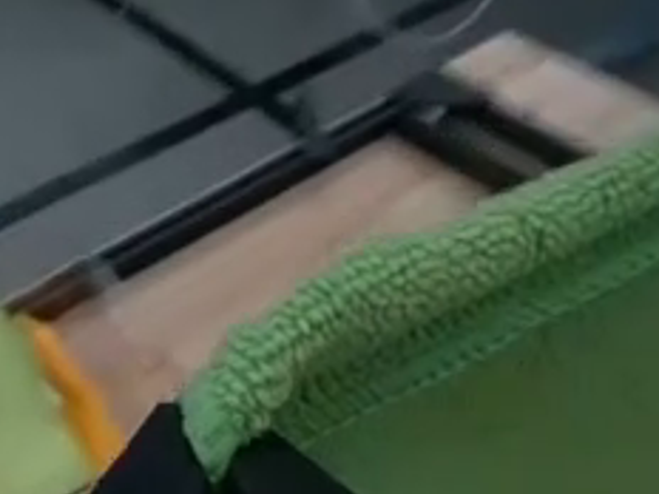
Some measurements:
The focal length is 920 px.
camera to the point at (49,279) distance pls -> It's 637 mm away.
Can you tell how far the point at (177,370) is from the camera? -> Roughly 596 mm from the viewpoint.
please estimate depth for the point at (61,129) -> I'd estimate 2158 mm.
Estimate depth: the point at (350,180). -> Looks like 752 mm.
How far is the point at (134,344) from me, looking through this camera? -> I'd estimate 608 mm.
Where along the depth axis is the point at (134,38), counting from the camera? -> It's about 2465 mm away.
